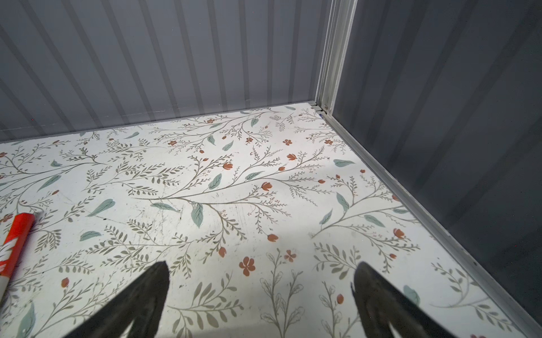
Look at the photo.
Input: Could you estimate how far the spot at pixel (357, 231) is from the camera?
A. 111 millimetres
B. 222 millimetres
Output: B
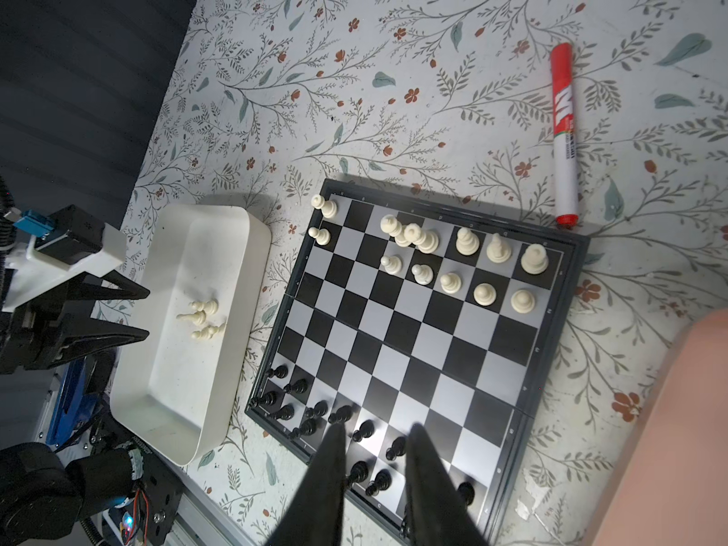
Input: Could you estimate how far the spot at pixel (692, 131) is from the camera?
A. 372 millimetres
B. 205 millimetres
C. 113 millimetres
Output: B
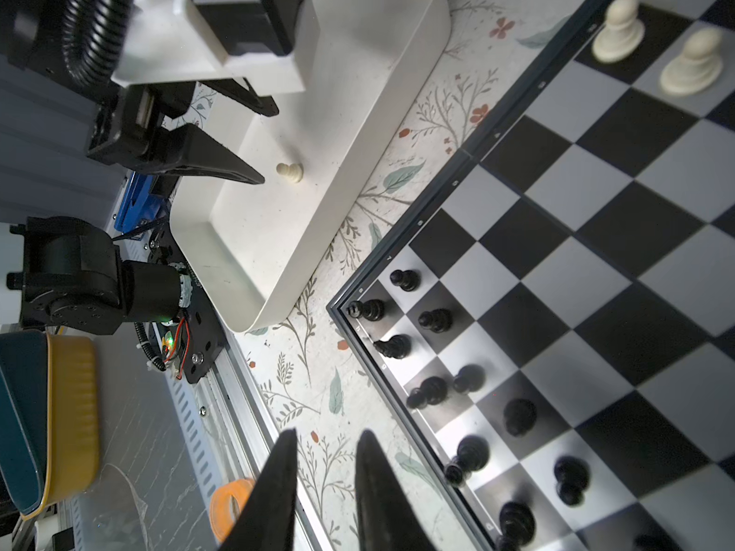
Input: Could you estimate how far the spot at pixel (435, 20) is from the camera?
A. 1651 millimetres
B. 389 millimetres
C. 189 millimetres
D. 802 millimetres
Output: C
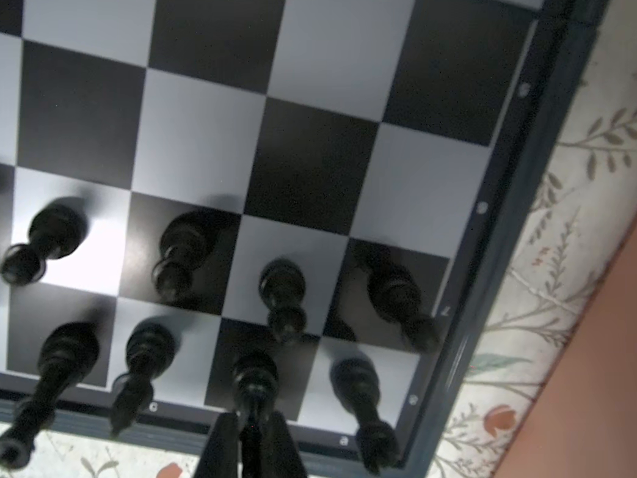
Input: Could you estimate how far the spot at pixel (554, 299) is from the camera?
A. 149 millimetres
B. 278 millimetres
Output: A
